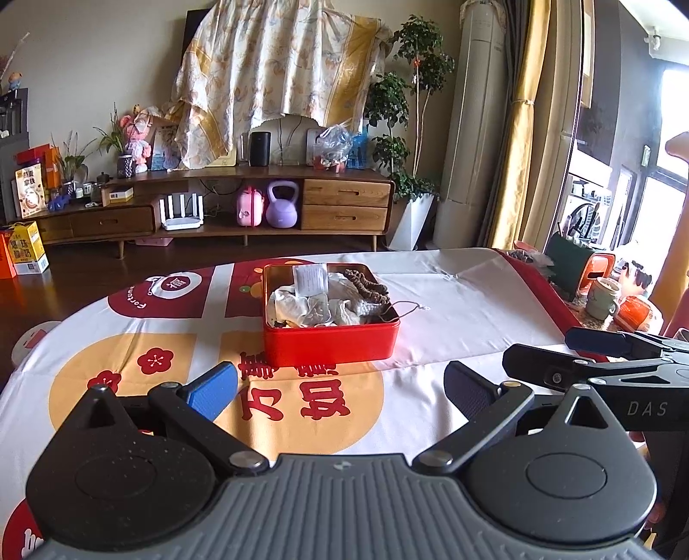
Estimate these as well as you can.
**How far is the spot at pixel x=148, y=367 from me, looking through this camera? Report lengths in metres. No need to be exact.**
0.4

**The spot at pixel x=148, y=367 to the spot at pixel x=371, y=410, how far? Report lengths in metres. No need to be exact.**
0.3

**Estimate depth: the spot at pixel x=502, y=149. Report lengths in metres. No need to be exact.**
1.6

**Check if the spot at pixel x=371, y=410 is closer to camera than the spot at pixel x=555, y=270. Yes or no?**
yes

